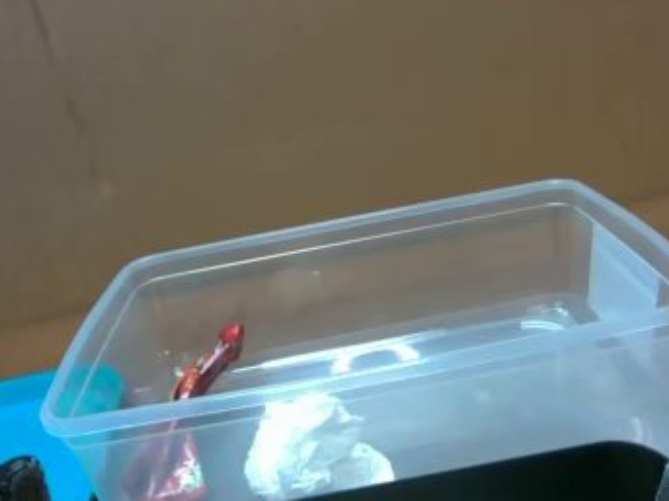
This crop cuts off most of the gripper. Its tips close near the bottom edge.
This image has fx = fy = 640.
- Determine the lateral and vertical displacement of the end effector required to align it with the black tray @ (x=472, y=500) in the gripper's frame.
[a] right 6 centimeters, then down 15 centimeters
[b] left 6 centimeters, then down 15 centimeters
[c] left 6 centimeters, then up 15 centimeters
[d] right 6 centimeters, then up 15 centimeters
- a
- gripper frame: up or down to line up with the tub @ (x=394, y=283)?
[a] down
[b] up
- a
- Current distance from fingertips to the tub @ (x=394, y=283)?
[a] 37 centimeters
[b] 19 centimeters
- a
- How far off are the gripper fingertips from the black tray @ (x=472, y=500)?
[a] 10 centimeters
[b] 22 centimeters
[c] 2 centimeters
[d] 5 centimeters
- b
